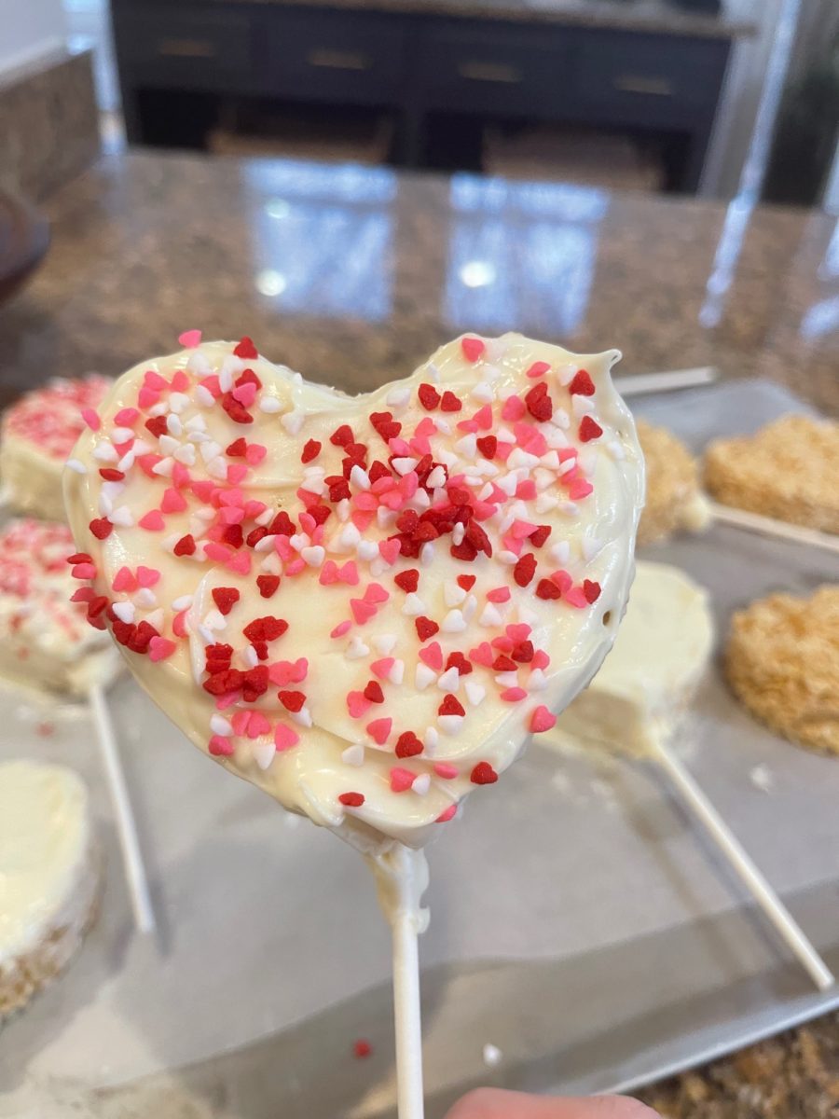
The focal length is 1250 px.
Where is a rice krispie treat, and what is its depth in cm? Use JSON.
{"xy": [669, 487], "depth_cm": 41.9}
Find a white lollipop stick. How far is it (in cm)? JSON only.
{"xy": [123, 812], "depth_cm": 34.2}
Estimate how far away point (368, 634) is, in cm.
25.3
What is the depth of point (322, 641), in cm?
25.4
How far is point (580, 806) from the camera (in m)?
0.362
